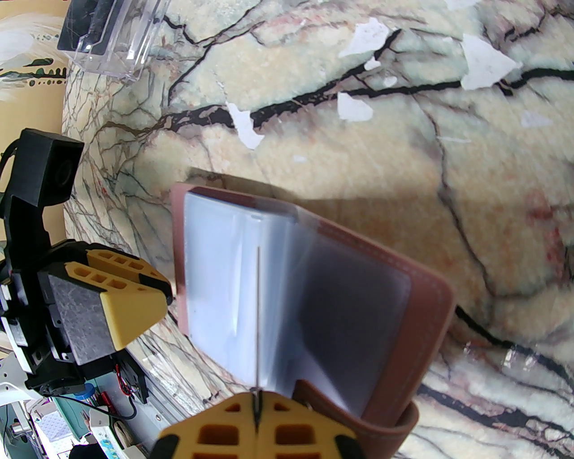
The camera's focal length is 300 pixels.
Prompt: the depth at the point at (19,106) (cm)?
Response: Roughly 40.7 cm from the viewpoint.

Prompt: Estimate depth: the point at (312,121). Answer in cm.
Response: About 11.5 cm from the camera.

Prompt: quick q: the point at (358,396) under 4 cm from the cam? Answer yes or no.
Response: No

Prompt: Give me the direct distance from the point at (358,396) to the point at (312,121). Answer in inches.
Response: It comes to 4.2 in.

